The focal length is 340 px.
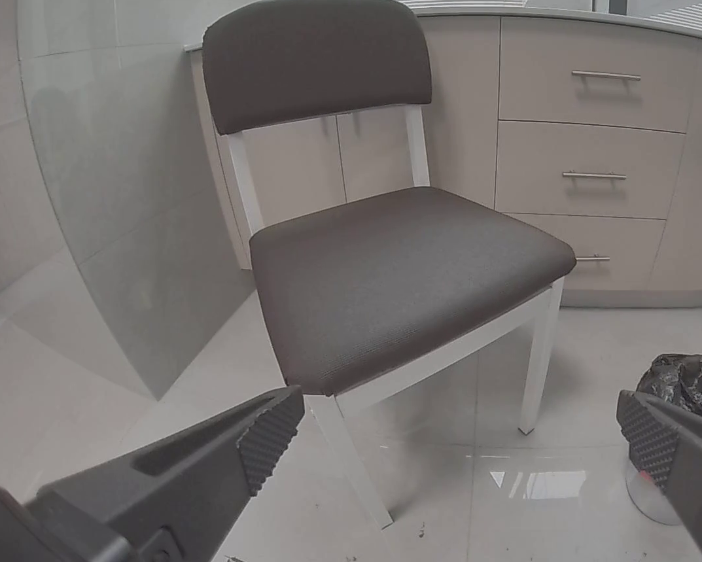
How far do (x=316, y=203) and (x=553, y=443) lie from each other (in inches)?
31.43

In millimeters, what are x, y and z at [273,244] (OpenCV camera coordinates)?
(-116, -52, 516)

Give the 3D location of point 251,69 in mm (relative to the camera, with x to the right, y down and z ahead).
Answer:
(-167, -307, 461)

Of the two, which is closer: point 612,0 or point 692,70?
point 692,70

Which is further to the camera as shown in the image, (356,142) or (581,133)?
(356,142)

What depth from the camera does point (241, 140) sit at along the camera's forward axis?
53.3 cm

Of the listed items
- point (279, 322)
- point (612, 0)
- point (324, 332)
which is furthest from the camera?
point (612, 0)

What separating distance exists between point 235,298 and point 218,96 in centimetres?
76.4

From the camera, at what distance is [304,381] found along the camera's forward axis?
0.297 m

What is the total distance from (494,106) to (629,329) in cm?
72.8

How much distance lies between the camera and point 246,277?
46.29 inches

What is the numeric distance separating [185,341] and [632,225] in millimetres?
1217

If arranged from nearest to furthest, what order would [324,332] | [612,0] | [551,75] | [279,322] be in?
[324,332] < [279,322] < [551,75] < [612,0]

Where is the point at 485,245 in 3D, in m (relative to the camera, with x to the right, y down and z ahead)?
(0.167, -0.043, 0.403)

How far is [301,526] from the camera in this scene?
22.59 inches

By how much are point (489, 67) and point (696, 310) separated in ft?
3.240

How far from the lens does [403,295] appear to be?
35.1 cm

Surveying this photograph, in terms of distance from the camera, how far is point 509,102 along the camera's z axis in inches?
23.10

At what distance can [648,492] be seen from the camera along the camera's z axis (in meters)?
0.398

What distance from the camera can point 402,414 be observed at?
2.418 ft

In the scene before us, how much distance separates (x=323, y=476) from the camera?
650 millimetres

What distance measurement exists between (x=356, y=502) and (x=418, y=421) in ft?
0.697

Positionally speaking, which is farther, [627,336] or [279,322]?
[627,336]
